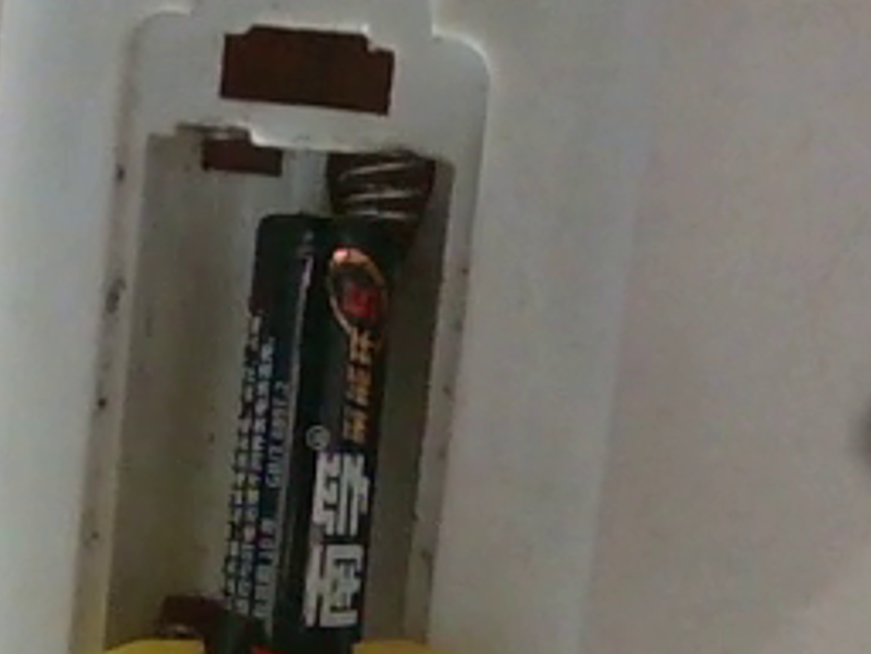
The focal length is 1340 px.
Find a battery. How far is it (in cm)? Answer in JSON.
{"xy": [318, 304], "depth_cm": 9.5}
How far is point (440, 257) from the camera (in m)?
0.095
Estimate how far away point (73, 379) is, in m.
0.098
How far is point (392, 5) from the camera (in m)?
0.093
